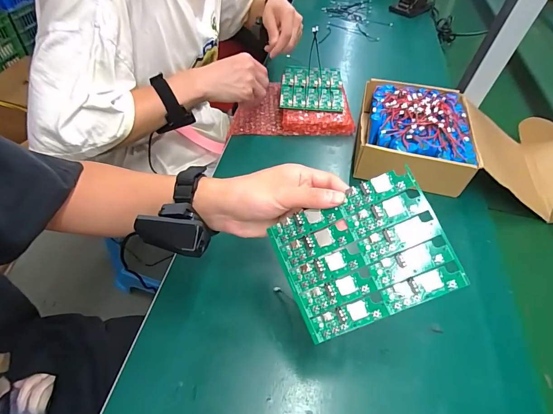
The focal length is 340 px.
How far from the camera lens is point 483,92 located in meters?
0.610

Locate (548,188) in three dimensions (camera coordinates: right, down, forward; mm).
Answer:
(475, -32, 586)

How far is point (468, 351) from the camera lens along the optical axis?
386 millimetres

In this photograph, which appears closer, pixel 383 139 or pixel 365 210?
pixel 365 210

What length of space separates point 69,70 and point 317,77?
0.432 meters

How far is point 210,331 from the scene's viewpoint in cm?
39.4

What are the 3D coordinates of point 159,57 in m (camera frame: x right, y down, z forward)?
(-0.195, -0.250, 0.559)

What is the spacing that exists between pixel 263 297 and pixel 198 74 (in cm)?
35.5

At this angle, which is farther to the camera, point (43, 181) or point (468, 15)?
point (468, 15)

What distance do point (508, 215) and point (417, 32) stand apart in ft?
2.192

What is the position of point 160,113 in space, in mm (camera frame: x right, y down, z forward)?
(-180, -146, 521)

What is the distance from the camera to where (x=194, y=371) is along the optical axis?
1.185ft

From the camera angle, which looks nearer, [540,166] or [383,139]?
[383,139]

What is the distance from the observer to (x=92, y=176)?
376 millimetres

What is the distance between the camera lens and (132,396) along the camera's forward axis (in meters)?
0.347

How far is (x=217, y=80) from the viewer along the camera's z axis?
1.732ft

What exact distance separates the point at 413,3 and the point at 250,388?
1124 mm

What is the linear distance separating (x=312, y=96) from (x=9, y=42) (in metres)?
1.569

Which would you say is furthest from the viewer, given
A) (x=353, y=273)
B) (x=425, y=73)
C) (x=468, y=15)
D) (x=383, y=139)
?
(x=468, y=15)

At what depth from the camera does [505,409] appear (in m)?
0.348

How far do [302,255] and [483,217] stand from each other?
1.152ft

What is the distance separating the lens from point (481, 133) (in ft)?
2.093

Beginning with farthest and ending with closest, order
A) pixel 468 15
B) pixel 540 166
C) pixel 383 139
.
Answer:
pixel 468 15
pixel 540 166
pixel 383 139
